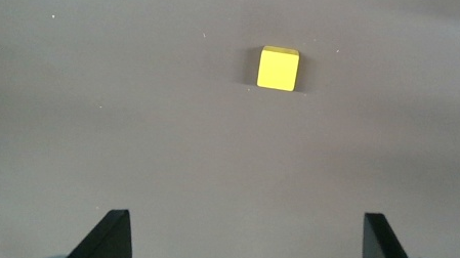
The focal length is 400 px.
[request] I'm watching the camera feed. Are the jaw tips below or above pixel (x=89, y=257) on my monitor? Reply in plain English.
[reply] In the photo, the jaw tips are above pixel (x=89, y=257).
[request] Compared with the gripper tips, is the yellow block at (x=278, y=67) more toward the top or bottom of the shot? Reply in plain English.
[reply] The yellow block at (x=278, y=67) is nearer the top of the shot than the gripper tips.
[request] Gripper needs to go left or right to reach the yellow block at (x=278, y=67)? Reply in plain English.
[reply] Right!
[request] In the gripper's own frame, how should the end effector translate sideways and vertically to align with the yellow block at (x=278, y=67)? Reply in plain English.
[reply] Shift 0.6 in to the right and 1.3 in up.
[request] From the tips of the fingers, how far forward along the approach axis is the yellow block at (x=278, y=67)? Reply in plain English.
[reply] About 14.2 in.
